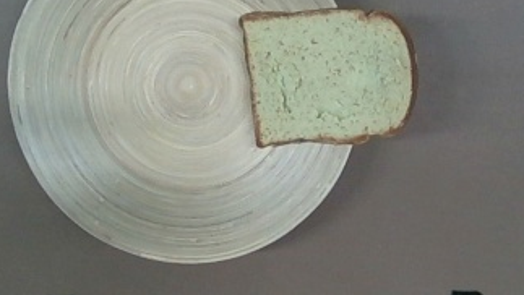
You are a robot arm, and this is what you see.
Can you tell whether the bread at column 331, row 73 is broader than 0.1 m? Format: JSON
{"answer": true}
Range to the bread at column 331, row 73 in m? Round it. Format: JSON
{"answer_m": 0.52}
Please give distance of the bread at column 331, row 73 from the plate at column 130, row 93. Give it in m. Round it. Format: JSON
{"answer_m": 0.19}
